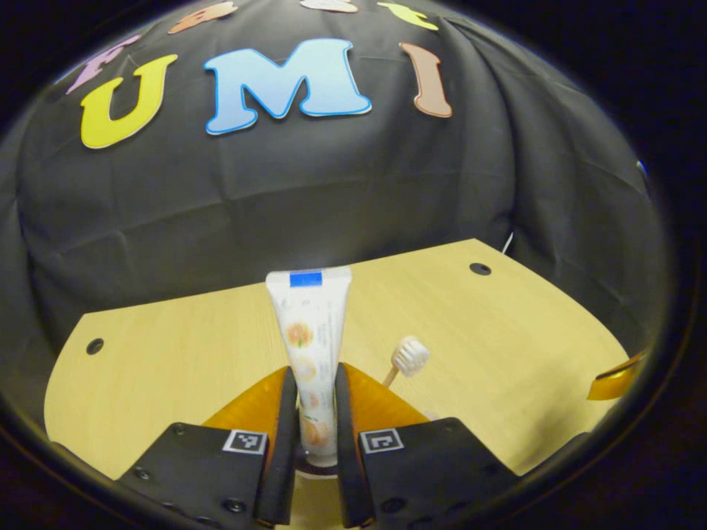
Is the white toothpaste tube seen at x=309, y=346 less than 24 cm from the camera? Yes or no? Yes.
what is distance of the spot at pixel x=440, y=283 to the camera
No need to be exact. From the look of it, the spot at pixel x=440, y=283 is 54 cm from the camera.
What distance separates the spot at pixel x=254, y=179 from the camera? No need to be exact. The spot at pixel x=254, y=179 has a depth from the camera of 53 cm.
